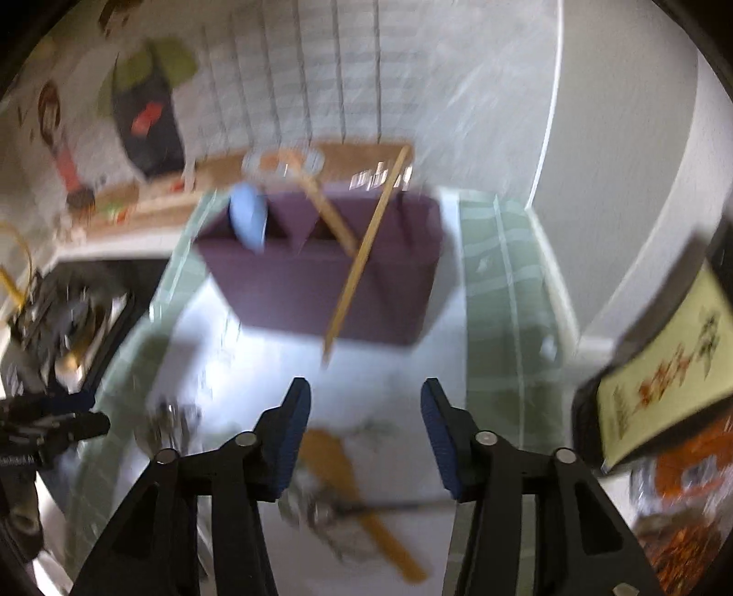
- Check if pixel [297, 427] is closer to camera than pixel [533, 491]. True or false?
- False
- Compute the depth of pixel [530, 314] in camera coordinates. Give it in cm. No need to be exact.
- 21 centimetres
- Distance of pixel [179, 234] from the lens? Give it in cm. No need to be exact.
- 39 centimetres
- Guess how far pixel [349, 162] is from the lens. Give it in cm. No need to be exact.
- 30 centimetres
- Pixel [248, 372] is how far from the camera? Give it in cm. No need to be exact.
- 23 centimetres
- What's the camera depth reading for pixel [228, 386]? Give it in cm. No need to be exact.
- 23 centimetres
- How far is pixel [530, 314] from pixel [179, 234]? Give it in cm. No need to be exact.
- 50 centimetres
